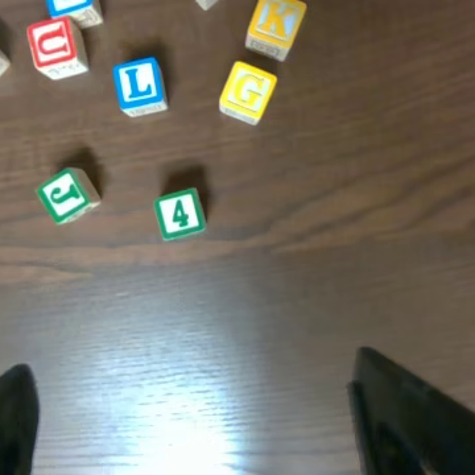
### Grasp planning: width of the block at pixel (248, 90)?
roughly 0.030 metres

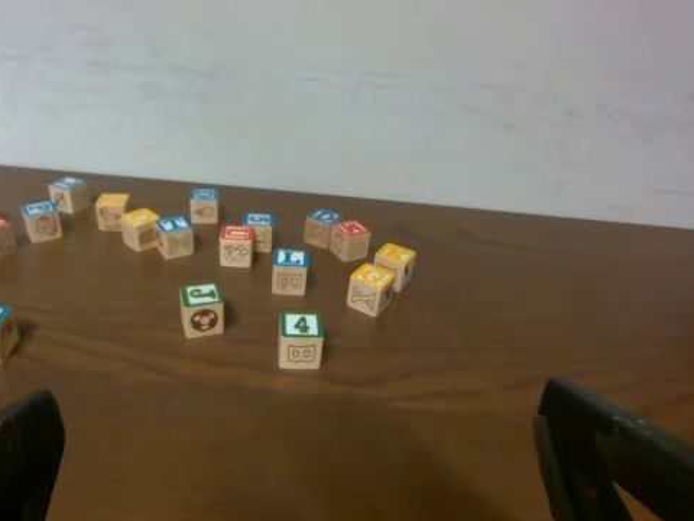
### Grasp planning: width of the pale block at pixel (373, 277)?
roughly 0.037 metres

